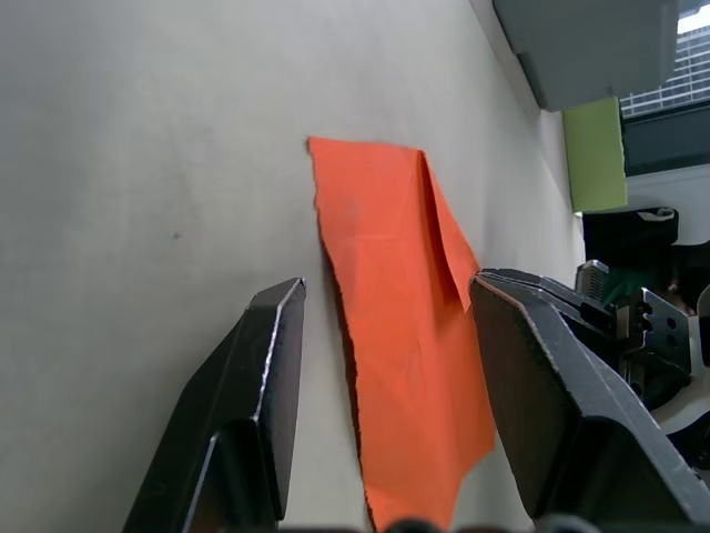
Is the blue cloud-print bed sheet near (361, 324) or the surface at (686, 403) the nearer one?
I can't answer that: there isn't a blue cloud-print bed sheet in the photo.
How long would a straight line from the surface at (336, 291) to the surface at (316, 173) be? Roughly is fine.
35 mm
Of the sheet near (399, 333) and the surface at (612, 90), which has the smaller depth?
The sheet near (399, 333)
